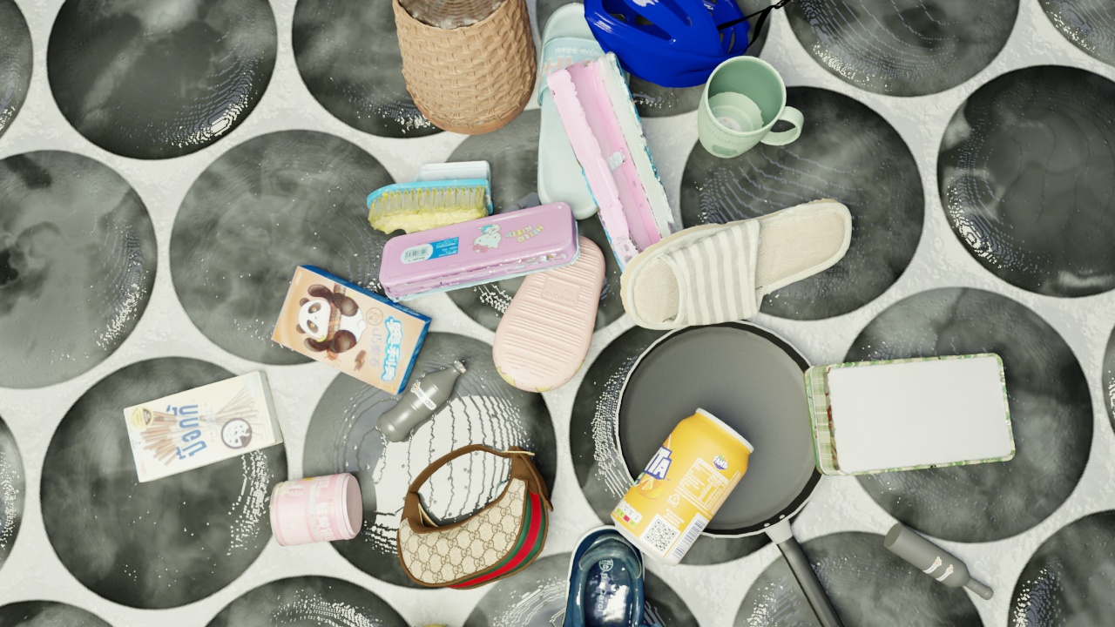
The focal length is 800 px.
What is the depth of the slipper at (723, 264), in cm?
82.2
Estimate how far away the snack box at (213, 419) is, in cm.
85.6
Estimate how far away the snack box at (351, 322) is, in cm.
85.5
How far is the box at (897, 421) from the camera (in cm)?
81.9
